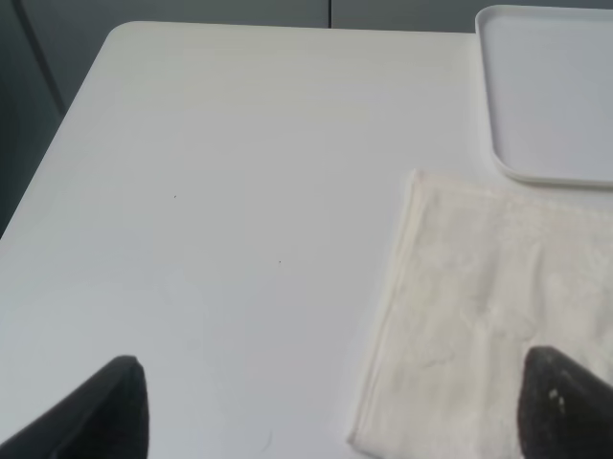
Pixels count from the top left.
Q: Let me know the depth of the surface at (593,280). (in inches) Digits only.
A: 18
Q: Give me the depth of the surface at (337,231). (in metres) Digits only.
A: 0.48
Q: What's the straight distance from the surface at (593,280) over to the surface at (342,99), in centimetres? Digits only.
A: 29
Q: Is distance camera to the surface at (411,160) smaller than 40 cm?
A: No.
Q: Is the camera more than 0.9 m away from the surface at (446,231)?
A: No.
